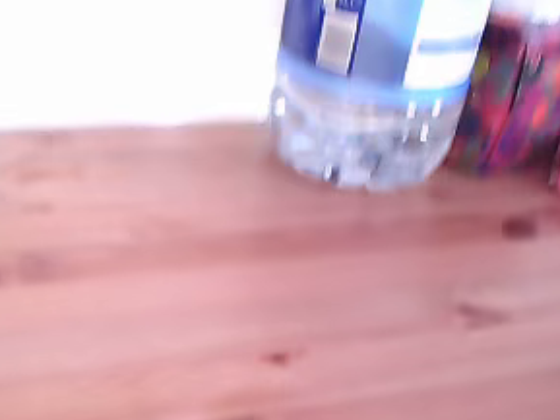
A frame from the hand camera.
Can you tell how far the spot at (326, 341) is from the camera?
About 20.4 inches from the camera.
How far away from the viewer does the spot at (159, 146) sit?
About 28.8 inches.
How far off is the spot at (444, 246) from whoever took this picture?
I'd estimate 25.5 inches.
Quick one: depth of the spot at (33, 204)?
Close to 24.0 inches.
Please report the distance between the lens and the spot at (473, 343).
It's 21.3 inches away.
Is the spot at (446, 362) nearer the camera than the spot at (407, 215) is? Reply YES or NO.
YES.
